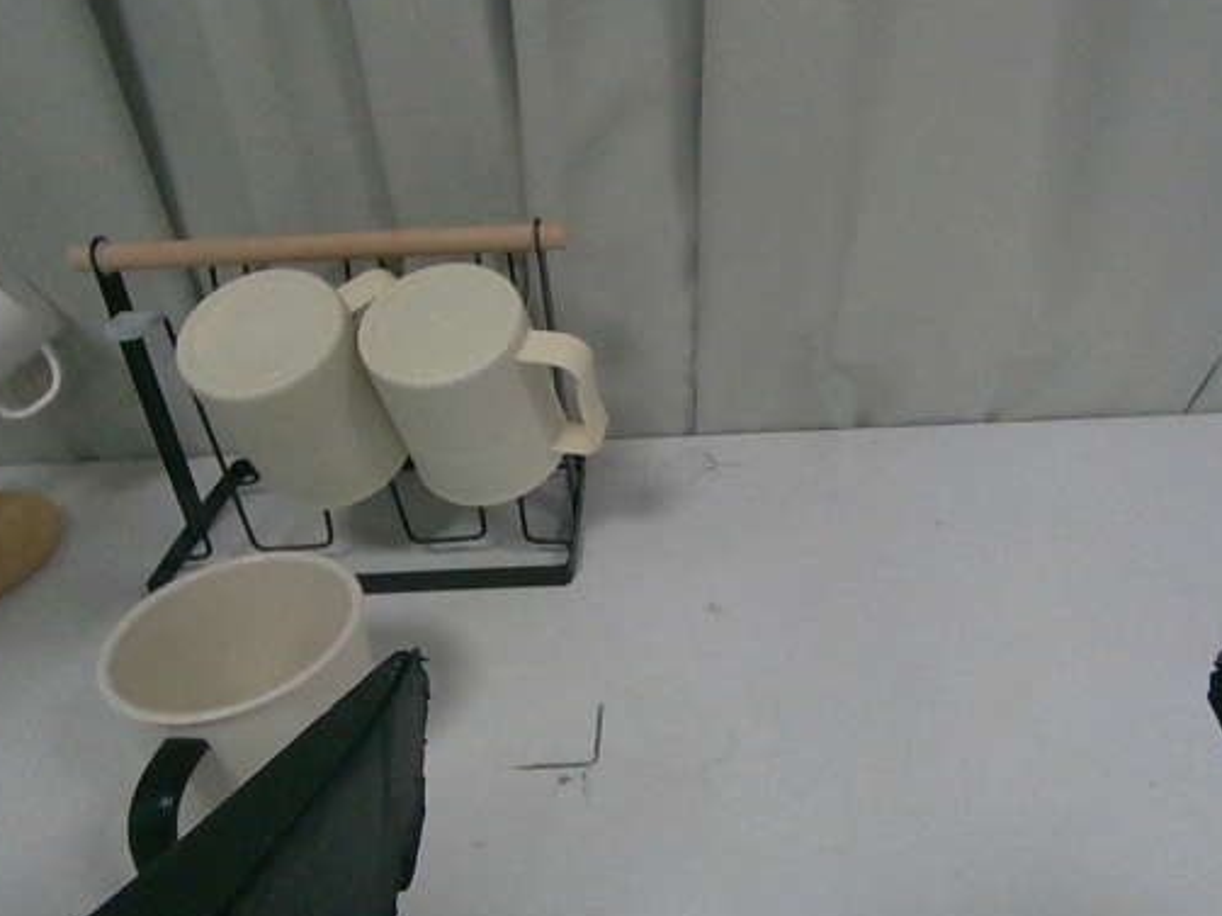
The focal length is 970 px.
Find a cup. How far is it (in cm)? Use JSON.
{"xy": [268, 348], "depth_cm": 41.8}
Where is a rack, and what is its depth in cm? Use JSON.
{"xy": [499, 547], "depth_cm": 53.5}
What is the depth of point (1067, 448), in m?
0.617
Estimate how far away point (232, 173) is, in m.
0.525
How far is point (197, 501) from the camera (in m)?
0.546
